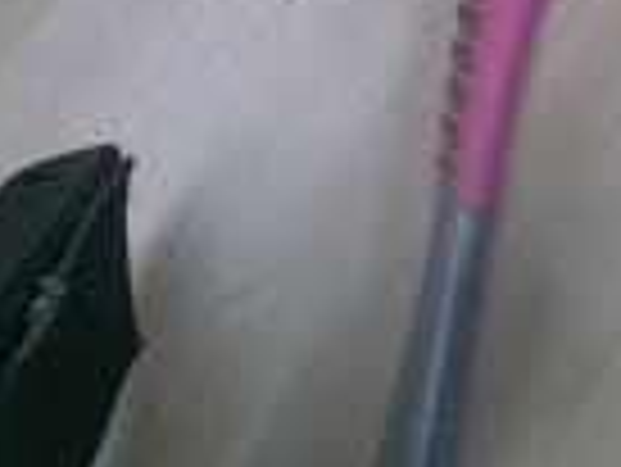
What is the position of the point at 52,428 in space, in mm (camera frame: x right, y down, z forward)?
(-20, 15, 78)

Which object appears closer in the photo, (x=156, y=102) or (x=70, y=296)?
(x=70, y=296)

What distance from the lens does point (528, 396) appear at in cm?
12.4

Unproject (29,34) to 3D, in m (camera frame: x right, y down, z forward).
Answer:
(-0.037, -0.026, 0.128)

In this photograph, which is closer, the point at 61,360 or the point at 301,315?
the point at 61,360

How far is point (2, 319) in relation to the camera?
0.229 ft

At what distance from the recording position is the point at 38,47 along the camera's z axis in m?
0.13

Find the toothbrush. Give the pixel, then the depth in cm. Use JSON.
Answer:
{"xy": [500, 38], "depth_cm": 12.1}

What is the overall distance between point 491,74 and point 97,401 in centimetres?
6.2

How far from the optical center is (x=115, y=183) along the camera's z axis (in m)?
0.09

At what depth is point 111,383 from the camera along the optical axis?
93 mm

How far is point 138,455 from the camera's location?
12.1 cm

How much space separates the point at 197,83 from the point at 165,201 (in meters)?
0.02

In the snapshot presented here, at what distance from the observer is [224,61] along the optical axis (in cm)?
12.9

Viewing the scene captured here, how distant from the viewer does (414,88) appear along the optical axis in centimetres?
13.0

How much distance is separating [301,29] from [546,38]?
3.3 cm
